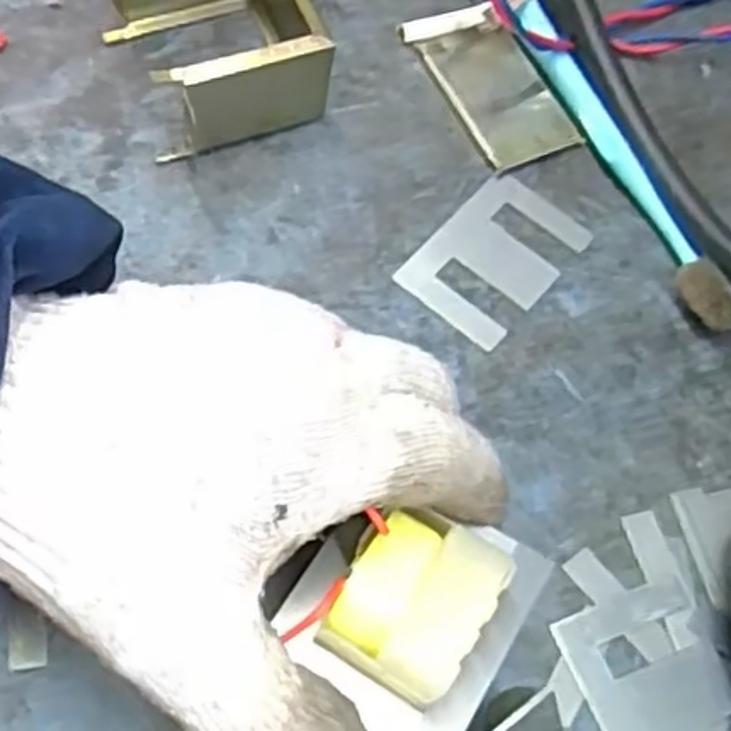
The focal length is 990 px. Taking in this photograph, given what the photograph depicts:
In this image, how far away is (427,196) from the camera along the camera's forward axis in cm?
37.3

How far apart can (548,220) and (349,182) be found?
0.07 meters

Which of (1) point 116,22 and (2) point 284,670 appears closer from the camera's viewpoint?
(2) point 284,670

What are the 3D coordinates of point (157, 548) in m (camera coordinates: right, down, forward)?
(-0.047, 0.041, 0.217)

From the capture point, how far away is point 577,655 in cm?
30.5

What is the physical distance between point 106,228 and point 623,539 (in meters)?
0.19

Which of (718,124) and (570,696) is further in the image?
(718,124)

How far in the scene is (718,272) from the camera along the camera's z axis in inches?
13.85

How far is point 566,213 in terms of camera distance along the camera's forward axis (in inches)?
14.87

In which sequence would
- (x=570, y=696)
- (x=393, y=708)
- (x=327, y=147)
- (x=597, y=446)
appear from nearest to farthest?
(x=393, y=708), (x=570, y=696), (x=597, y=446), (x=327, y=147)

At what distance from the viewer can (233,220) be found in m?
0.36

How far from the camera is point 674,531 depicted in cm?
32.6

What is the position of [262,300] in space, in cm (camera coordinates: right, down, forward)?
(-2.6, -1.7, 25.1)

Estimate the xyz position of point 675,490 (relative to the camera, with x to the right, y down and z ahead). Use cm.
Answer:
(10.1, 4.1, 33.3)

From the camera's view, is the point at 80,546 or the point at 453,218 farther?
the point at 453,218

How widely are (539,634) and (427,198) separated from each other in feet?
0.53

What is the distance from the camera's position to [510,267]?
1.192 feet

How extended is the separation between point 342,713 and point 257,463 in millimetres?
67

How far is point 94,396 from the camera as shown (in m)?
0.23

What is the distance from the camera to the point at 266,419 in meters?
0.22

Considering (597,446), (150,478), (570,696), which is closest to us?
(150,478)
